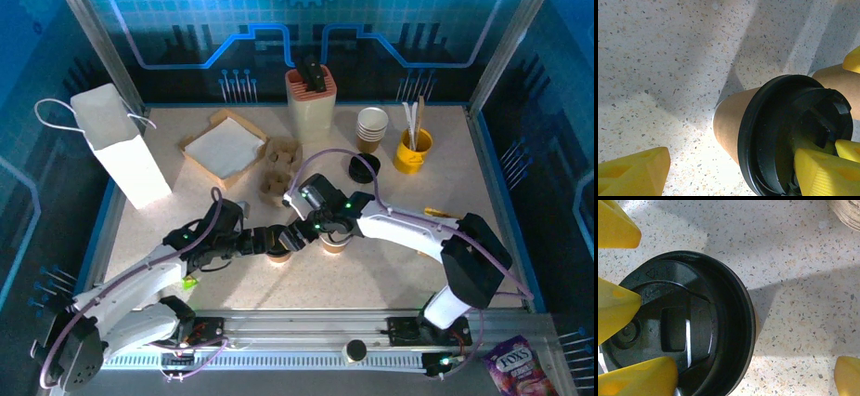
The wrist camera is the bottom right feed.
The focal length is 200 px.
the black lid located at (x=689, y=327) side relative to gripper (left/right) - left
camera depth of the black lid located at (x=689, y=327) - 91 millimetres
